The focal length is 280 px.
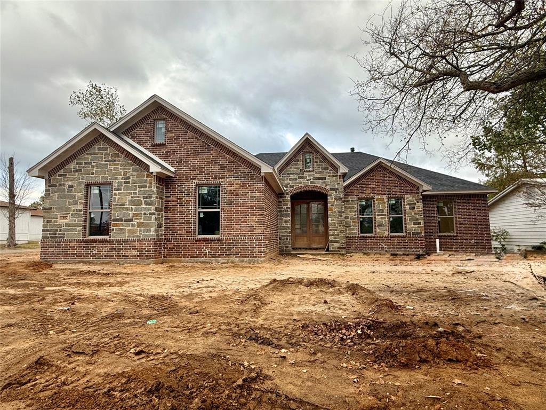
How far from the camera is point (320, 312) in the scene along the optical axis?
4328 millimetres

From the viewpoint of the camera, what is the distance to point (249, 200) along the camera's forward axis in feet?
34.3

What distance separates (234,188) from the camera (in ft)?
34.7

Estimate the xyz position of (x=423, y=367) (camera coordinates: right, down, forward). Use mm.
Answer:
(1408, 1513, 2633)

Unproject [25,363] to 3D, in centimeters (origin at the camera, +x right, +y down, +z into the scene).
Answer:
(-237, 151, 269)

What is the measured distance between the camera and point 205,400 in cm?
208

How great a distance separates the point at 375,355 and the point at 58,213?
37.8ft

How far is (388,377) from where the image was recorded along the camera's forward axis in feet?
8.07

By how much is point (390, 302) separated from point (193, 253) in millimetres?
7519

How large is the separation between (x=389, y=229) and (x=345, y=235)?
2.29 metres

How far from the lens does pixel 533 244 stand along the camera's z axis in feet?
53.3

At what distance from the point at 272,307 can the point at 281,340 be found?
1.39 m

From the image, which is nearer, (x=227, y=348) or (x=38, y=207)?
(x=227, y=348)

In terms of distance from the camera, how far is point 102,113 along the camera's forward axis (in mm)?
24234

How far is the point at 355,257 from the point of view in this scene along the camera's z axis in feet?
43.0

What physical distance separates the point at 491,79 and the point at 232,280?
6758 millimetres

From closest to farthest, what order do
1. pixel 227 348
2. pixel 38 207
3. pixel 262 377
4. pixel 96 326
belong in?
pixel 262 377 < pixel 227 348 < pixel 96 326 < pixel 38 207

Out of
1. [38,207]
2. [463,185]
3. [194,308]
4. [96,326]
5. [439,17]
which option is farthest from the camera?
[38,207]

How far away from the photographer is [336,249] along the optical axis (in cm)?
1453

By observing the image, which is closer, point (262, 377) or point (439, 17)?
point (262, 377)

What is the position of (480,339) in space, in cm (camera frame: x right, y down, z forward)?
(239, 155, 324)

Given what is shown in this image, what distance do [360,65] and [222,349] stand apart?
6180mm

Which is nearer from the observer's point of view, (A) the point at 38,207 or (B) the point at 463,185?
(B) the point at 463,185
